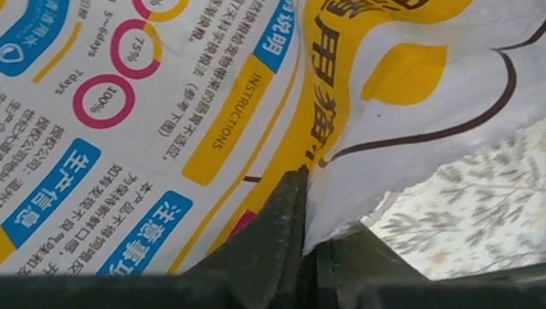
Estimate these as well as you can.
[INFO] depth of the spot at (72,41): 21.7 cm
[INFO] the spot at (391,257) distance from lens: 8.8 cm
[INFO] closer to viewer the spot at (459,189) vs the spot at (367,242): the spot at (367,242)
